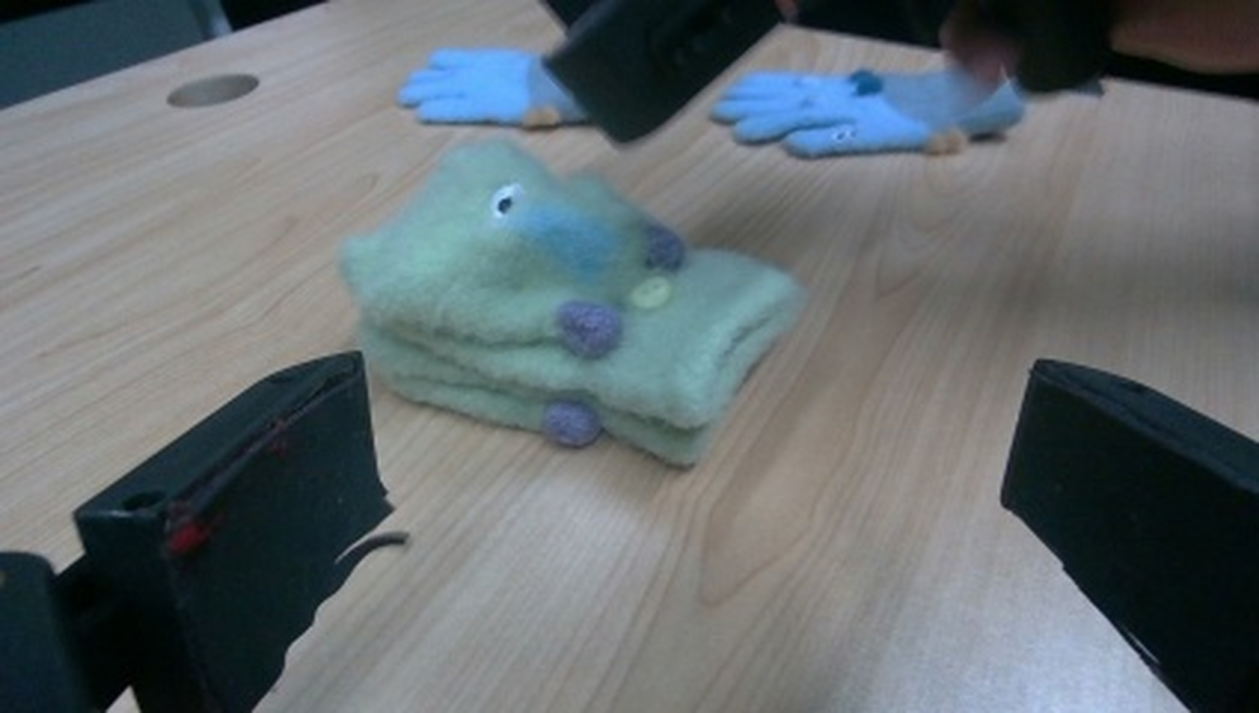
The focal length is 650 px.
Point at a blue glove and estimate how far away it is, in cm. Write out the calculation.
Position in the image: (862, 111)
Endpoints: (714, 114), (1022, 114)
Apparent span = 1022 - 714 = 308 px
True span ~ 13.9 cm
Depth = focal length * true span / apparent span = 650 * 13.9 / 308 = 29.3 cm
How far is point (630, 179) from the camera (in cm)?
28.2
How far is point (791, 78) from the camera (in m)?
0.333
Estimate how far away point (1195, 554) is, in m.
0.065
